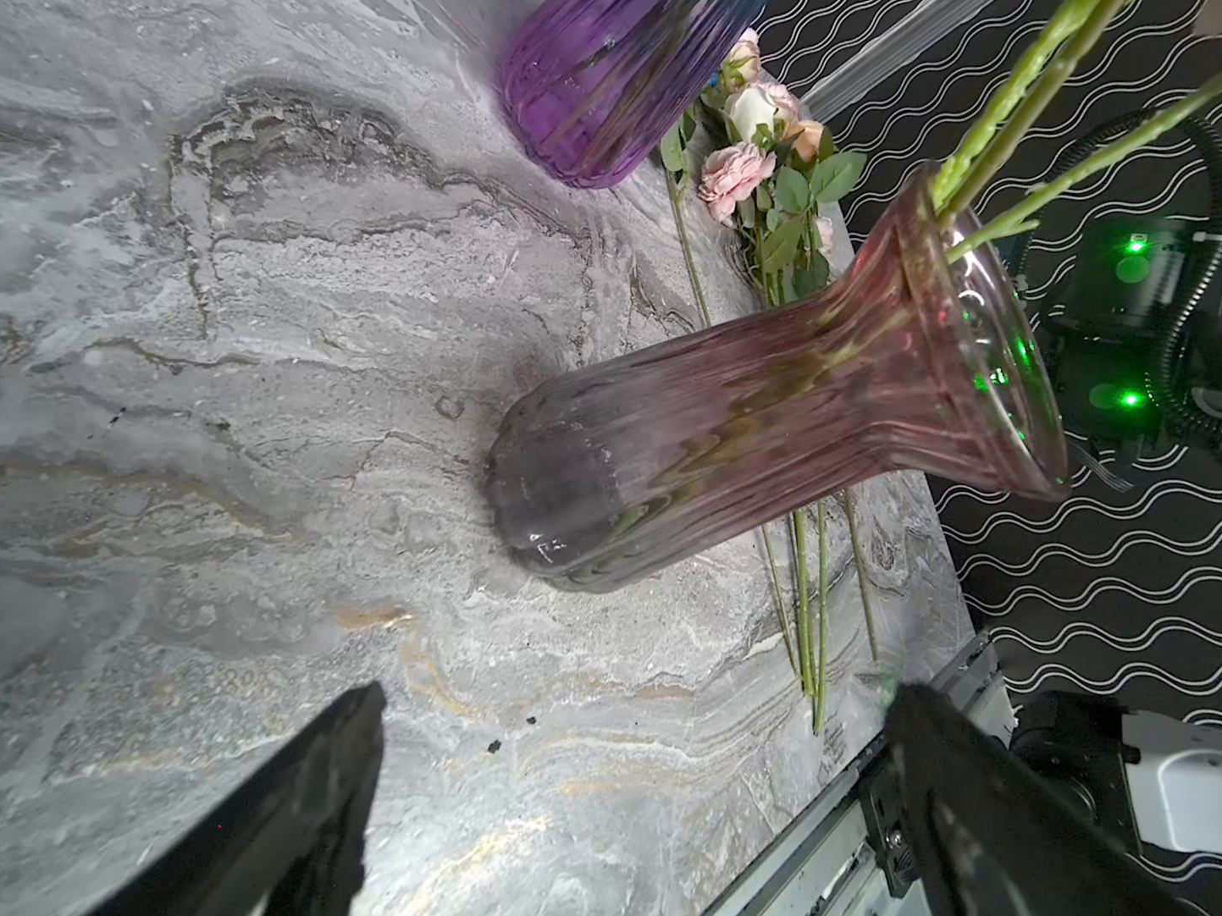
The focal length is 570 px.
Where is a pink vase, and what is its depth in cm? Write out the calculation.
Pixel: (669, 445)
Edges: (499, 435), (1028, 327)
Apparent size = √((1028 - 499)² + (435 - 327)²) = 540 px
Real size ≈ 21.3 cm
Depth = focal length · real size / apparent size = 570 · 21.3 / 540 = 22.5 cm
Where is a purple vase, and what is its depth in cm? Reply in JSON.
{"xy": [618, 51], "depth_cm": 32.5}
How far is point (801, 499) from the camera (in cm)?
19.4
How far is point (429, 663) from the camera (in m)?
0.228
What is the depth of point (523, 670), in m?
0.255
